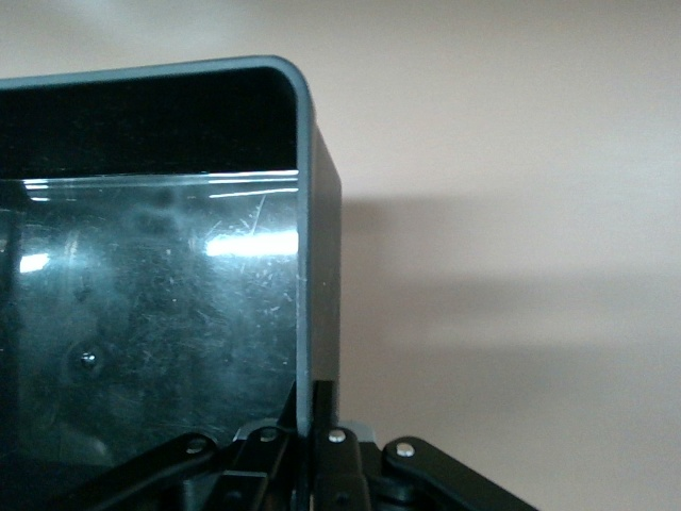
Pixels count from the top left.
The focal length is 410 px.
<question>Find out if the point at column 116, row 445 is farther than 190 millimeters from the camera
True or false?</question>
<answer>true</answer>
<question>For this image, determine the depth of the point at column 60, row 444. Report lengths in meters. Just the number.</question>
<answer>0.257</answer>
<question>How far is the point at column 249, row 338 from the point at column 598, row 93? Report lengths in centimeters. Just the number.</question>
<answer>31.9</answer>
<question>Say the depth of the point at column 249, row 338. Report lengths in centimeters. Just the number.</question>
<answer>24.0</answer>
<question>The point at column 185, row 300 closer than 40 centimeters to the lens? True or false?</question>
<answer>true</answer>
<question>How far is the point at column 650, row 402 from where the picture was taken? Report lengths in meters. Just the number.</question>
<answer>0.324</answer>
